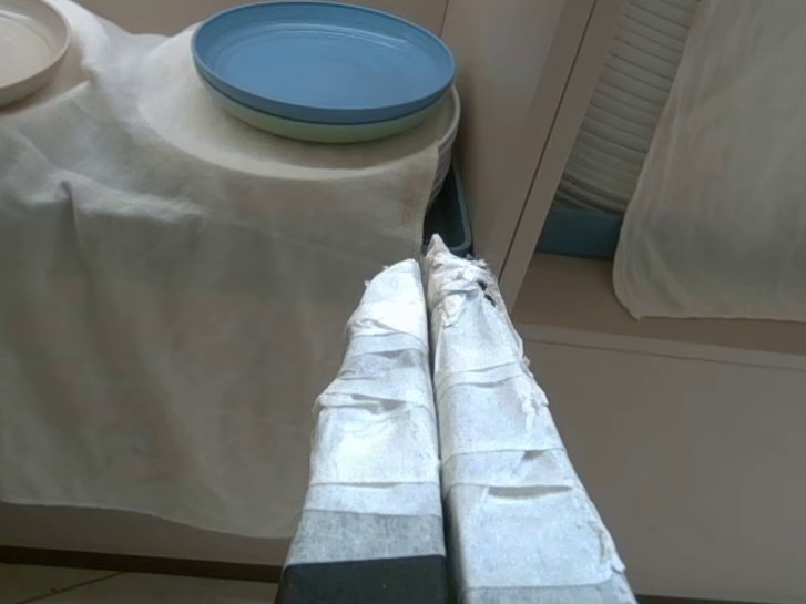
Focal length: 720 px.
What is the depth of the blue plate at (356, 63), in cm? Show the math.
Physical size ≈ 19.2 cm
Edges: (193, 54), (454, 69)
Size in the image = √((454 − 193)² + (69 − 54)²) = 261 px
Distance = focal length × physical size ÷ size in the image = 720 × 19.2 ÷ 261 = 53.0 cm
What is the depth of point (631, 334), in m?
0.510
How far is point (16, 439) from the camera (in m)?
0.520
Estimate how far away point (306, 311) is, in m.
0.489
